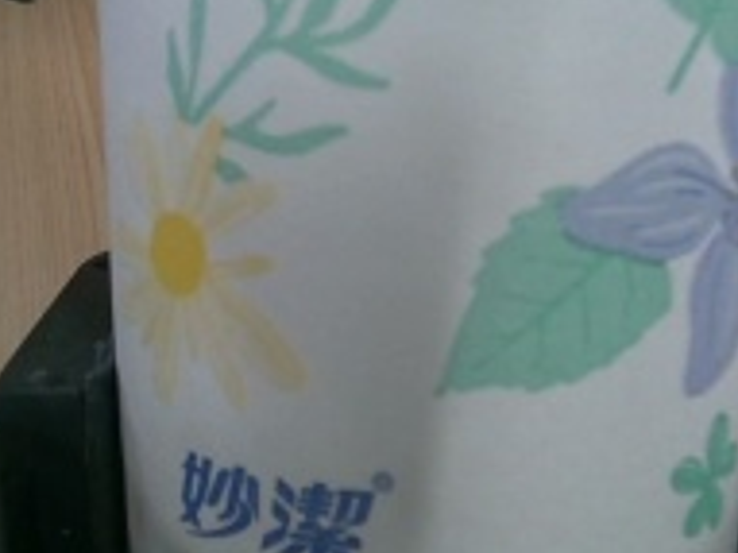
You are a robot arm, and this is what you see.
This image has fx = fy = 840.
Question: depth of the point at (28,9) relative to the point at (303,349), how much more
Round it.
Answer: 21 cm

